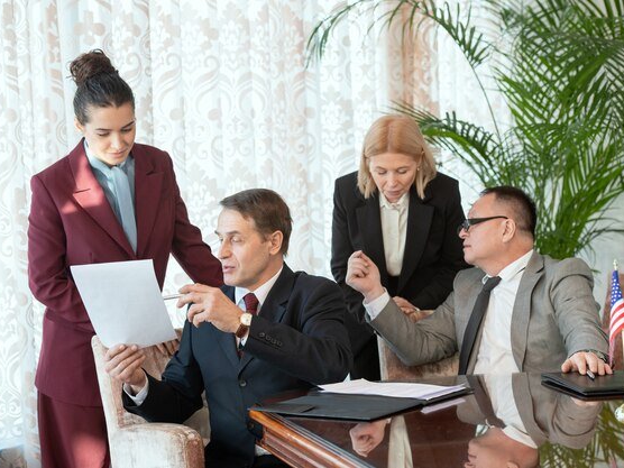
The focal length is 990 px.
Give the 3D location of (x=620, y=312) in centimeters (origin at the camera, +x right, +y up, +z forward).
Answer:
(76, -19, 245)

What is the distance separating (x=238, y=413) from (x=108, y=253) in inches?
29.2

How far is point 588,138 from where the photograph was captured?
15.5ft

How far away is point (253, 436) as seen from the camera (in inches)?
106

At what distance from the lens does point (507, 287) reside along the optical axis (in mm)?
3258

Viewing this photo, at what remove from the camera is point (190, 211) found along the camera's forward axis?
4.69 metres

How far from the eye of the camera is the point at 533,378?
8.97ft

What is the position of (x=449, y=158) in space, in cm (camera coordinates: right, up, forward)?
(76, 41, 548)

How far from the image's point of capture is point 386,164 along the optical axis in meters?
3.67

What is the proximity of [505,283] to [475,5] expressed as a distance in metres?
2.80

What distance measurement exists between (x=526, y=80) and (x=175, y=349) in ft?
8.83

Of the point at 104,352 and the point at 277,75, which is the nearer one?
the point at 104,352

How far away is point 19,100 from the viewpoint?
4151 mm

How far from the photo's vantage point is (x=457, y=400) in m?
2.45

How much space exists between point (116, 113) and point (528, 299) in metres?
1.40

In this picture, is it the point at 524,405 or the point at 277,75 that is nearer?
the point at 524,405

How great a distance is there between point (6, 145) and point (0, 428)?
1193mm

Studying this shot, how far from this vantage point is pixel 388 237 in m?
3.85

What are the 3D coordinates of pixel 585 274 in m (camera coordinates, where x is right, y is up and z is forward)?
(0.86, -0.13, 3.12)

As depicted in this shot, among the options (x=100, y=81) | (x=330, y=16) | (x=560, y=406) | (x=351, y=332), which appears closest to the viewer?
(x=560, y=406)

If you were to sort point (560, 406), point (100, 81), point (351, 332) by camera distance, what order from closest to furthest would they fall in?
point (560, 406) < point (100, 81) < point (351, 332)

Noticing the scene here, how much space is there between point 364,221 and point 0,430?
1.80m

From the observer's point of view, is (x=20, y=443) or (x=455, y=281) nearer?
(x=455, y=281)
